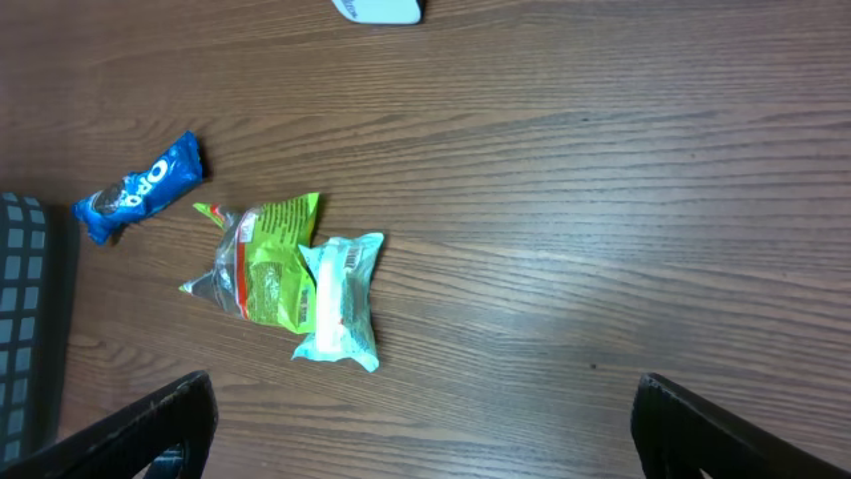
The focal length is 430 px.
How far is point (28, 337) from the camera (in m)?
0.51
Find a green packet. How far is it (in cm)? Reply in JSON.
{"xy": [258, 281], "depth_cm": 41.6}
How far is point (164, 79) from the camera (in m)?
0.54
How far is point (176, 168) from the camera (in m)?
0.48
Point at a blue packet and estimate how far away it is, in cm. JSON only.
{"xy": [142, 193], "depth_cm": 49.4}
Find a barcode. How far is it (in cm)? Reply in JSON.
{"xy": [353, 254], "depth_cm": 38.6}
